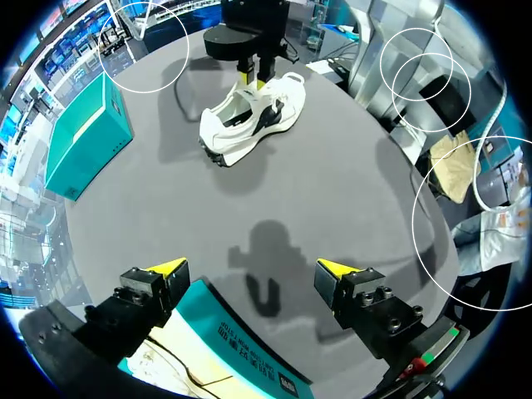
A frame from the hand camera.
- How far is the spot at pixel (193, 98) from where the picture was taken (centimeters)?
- 41.3 cm, roughly.
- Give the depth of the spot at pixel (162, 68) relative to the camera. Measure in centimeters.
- Approximately 47.4 cm.
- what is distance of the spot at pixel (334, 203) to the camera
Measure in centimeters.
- The camera is 33.8 cm from the spot at pixel (334, 203).
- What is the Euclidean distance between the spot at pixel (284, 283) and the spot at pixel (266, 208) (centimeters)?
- Estimated: 14.4 cm.
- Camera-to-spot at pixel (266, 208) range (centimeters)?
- I'd say 33.3 cm.
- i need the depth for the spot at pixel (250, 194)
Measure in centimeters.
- 34.0 cm, roughly.
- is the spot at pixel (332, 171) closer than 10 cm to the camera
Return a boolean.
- False
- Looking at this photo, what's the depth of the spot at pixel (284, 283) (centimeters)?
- It's 29.5 cm away.
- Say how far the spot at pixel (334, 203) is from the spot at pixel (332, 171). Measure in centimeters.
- Roughly 7.3 cm.
